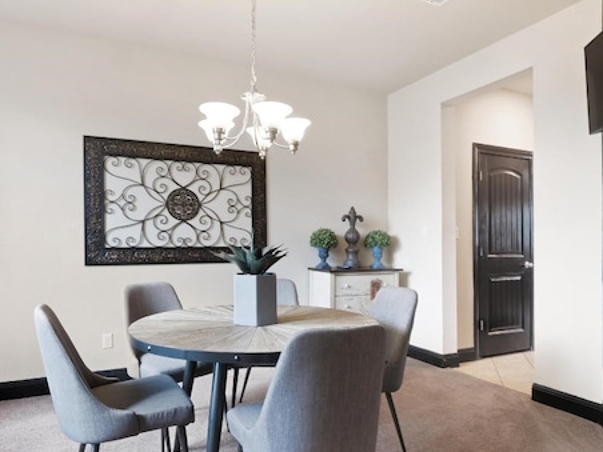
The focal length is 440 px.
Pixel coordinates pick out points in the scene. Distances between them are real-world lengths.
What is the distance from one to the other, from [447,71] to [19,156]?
11.7 ft

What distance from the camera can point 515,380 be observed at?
3612 mm

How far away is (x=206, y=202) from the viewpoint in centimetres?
379

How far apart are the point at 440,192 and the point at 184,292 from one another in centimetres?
245

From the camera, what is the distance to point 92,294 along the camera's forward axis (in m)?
3.38

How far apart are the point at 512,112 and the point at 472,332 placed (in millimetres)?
2281

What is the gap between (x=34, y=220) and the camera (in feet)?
10.5

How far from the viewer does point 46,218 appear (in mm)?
3251

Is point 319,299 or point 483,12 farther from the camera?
point 319,299

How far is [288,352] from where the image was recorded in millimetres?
1255

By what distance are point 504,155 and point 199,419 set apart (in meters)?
3.79

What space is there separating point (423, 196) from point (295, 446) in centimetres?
335

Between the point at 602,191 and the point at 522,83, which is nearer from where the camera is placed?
the point at 602,191

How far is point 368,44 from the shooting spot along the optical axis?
11.9 feet

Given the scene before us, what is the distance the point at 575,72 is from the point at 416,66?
1.38 metres

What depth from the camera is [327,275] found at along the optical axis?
13.0 feet

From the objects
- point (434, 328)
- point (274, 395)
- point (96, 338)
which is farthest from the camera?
point (434, 328)

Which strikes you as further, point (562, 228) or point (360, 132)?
point (360, 132)

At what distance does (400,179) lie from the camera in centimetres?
460

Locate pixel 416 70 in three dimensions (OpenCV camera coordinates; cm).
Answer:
(106, -142, 414)

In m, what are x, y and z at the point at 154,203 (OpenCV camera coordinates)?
(-1.20, -0.18, 3.59)

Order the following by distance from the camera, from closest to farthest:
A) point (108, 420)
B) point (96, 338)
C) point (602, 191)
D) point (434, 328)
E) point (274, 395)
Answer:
point (274, 395) < point (108, 420) < point (602, 191) < point (96, 338) < point (434, 328)

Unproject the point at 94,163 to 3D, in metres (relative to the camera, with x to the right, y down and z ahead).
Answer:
(-1.59, -0.48, 3.40)
